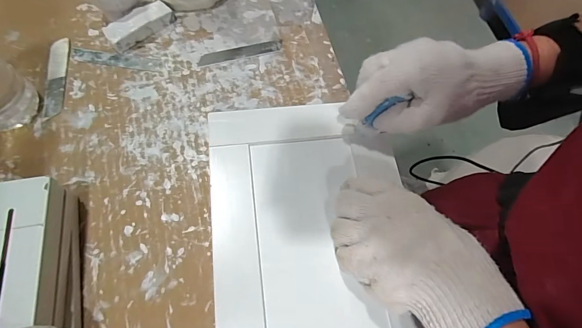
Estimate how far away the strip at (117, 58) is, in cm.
37.4
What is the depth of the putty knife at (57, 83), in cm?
36.1
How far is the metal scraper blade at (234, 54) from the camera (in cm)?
38.7
